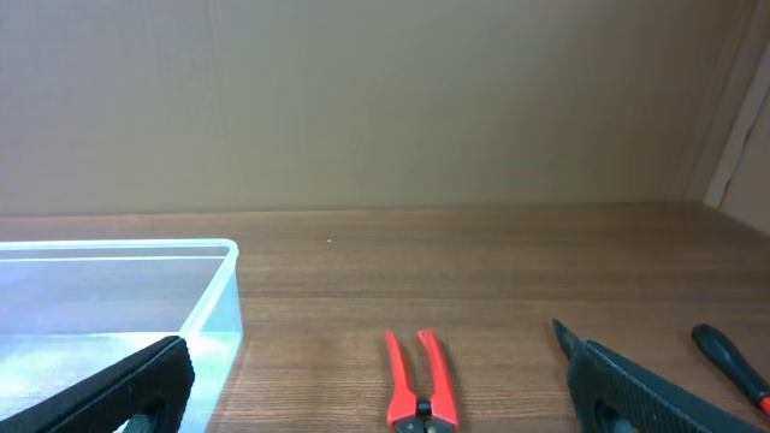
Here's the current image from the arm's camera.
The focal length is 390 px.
Input: how much to move the arm left or right and up or down so it lines up with the orange-and-black pliers
Report lengths in centimeters.
Output: right: 1.6 centimetres; down: 17.1 centimetres
Input: The dark-handled screwdriver — left of the gripper or not?
Output: nope
Input: What distance is the dark-handled screwdriver from the camera at, in centimeters?
Output: 32.7 centimetres
Input: How far does the hand have to reach forward to get level with the orange-and-black pliers, in centimeters?
Output: 11.9 centimetres
